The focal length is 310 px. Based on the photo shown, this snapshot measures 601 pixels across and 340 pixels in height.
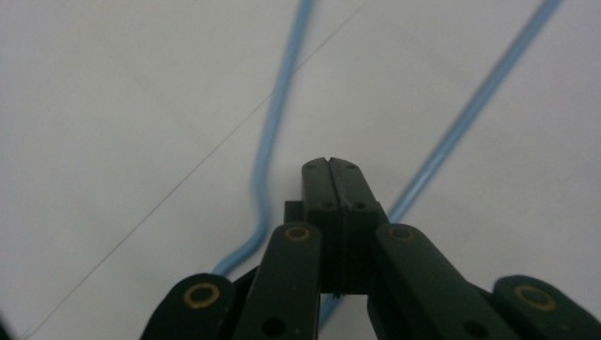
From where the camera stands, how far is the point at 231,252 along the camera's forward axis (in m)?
0.124

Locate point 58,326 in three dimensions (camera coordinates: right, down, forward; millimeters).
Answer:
(-98, 64, 124)

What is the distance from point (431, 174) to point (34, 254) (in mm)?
170

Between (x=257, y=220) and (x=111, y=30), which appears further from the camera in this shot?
(x=111, y=30)

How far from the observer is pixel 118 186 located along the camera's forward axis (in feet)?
0.441

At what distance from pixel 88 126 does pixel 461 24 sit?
0.175 metres

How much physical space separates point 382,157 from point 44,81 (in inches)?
6.48

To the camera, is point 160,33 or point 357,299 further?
point 160,33

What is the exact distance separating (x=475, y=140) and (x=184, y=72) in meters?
0.130

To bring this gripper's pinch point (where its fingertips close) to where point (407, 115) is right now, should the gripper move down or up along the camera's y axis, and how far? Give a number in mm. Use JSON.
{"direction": "up", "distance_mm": 29}

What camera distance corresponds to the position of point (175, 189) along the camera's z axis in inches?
5.17

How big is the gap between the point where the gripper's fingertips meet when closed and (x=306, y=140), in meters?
0.026

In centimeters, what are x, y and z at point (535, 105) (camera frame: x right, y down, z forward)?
(9.5, -2.6, 12.3)

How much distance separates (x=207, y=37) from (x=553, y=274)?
0.564ft

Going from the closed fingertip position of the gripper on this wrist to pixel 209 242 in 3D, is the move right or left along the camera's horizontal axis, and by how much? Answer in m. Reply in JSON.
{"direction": "left", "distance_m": 0.046}

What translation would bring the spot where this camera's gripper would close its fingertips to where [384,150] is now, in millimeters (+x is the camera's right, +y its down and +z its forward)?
(26, -14, 13)

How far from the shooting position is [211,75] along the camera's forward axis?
0.463 feet

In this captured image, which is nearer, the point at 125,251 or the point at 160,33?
the point at 125,251

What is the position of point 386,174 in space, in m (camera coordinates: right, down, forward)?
(0.035, 0.002, 0.124)

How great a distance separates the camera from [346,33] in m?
0.139

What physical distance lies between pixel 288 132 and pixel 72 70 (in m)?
0.112

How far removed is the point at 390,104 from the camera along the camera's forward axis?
130mm

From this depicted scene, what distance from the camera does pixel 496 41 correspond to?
0.429ft

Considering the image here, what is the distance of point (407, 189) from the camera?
121mm

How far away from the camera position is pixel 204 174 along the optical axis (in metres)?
0.131
